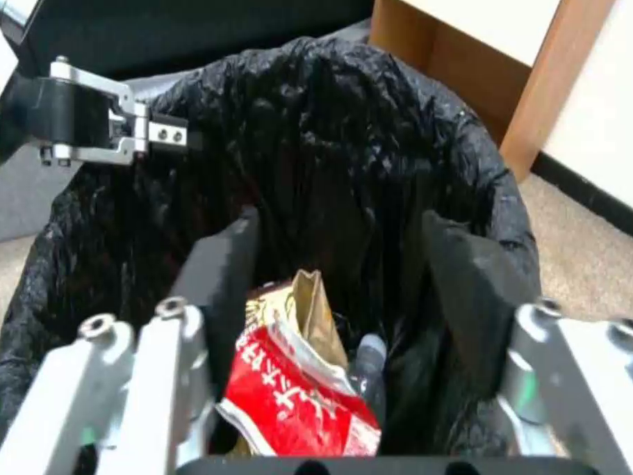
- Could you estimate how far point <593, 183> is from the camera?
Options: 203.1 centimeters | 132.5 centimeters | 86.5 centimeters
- 86.5 centimeters
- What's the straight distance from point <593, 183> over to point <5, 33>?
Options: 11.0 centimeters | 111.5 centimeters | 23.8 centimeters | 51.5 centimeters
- 111.5 centimeters
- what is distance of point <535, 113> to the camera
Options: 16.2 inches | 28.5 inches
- 28.5 inches
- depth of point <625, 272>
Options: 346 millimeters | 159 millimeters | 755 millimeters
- 755 millimeters
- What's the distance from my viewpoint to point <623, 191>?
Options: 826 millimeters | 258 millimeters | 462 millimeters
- 826 millimeters
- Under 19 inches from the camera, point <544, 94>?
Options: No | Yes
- No
